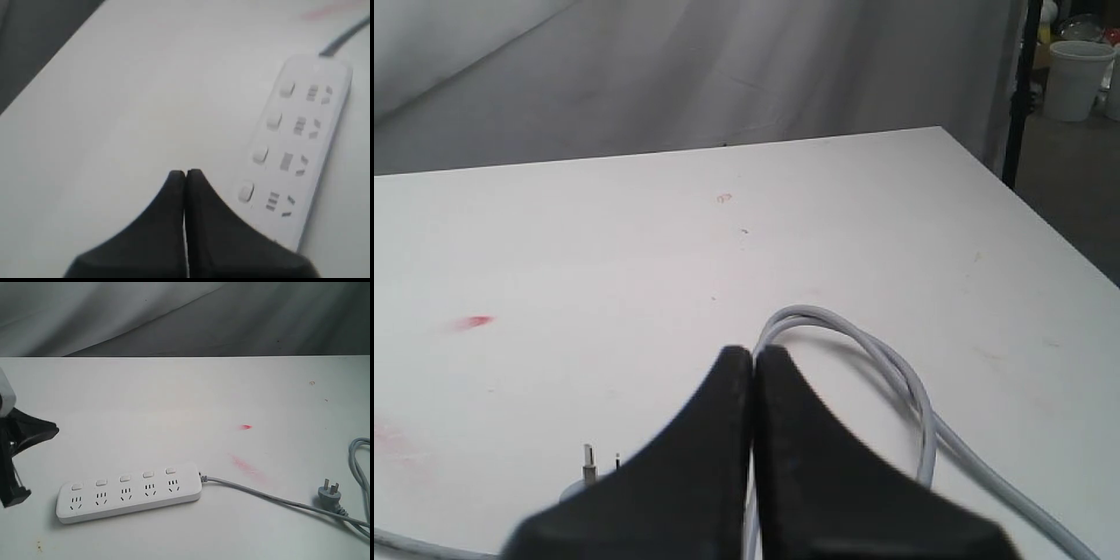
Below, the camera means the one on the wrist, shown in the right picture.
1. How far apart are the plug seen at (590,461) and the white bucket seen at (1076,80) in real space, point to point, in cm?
Roughly 269.4 cm.
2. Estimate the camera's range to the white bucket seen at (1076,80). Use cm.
Its depth is about 240.1 cm.
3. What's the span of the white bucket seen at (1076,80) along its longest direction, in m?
I make the white bucket seen at (1076,80) about 0.348 m.
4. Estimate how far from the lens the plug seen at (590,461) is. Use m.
About 0.277 m from the camera.
